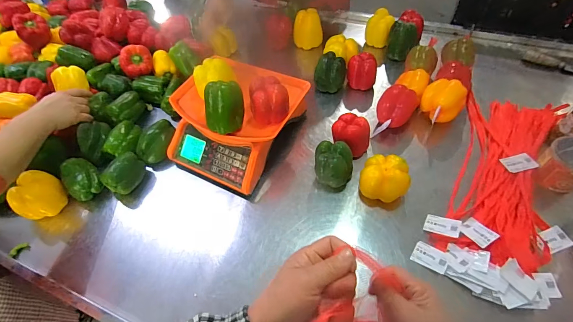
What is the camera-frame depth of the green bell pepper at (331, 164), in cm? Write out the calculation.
Edge pixels: (334, 142), (334, 189)
Real size parallel to the image plane ≈ 10.3 cm
Apparent size = 189 − 142 = 47 px
Focal length ≈ 310 px
Distance = focal length × real size ÷ apparent size = 310 × 10.3 ÷ 47 = 67.9 cm
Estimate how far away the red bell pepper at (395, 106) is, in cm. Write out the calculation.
Edge pixels: (404, 85), (379, 123)
Real size parallel to the image plane ≈ 11.1 cm
Apparent size = √((404 − 379)² + (123 − 85)²) = 45 px
Distance = focal length × real size ÷ apparent size = 310 × 11.1 ÷ 45 = 76.5 cm
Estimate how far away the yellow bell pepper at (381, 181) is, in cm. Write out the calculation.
Edge pixels: (359, 179), (411, 179)
Real size parallel to the image plane ≈ 11.0 cm
Apparent size = 411 − 359 = 52 px
Distance = focal length × real size ÷ apparent size = 310 × 11.0 ÷ 52 = 65.6 cm
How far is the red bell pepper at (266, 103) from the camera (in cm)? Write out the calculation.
Edge pixels: (269, 75), (269, 125)
Real size parallel to the image plane ≈ 10.3 cm
Apparent size = 125 − 75 = 50 px
Distance = focal length × real size ÷ apparent size = 310 × 10.3 ÷ 50 = 63.9 cm
